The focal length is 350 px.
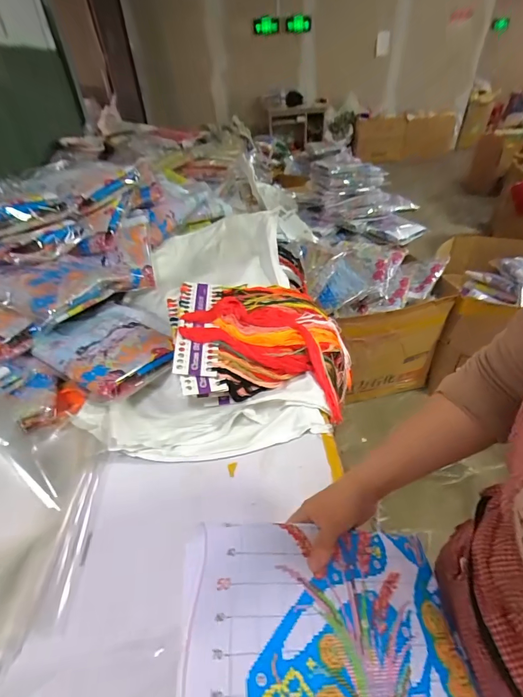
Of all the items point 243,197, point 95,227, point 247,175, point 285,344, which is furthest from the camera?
point 247,175

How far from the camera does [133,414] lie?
2.323 feet

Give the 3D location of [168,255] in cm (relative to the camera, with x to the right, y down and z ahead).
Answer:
(-29.5, -29.3, 109.4)

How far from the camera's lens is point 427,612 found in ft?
1.321

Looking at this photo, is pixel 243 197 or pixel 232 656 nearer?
pixel 232 656

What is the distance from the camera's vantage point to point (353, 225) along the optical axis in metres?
1.945

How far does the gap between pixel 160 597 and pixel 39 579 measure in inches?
7.03

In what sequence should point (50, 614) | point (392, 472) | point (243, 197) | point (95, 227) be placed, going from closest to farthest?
point (392, 472) → point (50, 614) → point (95, 227) → point (243, 197)

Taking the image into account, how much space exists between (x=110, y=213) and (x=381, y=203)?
62.68 inches

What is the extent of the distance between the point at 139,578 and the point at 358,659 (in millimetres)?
317

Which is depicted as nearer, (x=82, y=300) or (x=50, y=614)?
(x=50, y=614)

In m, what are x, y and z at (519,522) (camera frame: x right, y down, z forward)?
(0.198, 0.133, 0.266)

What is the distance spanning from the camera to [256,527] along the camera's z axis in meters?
0.385

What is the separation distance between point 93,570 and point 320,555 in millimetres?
353

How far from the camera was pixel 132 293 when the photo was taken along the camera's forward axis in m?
1.005

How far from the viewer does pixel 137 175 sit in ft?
3.649

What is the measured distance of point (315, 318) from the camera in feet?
2.840

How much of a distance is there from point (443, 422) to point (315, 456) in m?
0.299

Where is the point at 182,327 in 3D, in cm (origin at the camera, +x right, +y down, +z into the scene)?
(-16.3, -4.2, 71.5)

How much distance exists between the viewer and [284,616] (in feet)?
1.170

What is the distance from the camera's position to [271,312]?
808mm

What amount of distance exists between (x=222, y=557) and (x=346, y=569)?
0.502ft
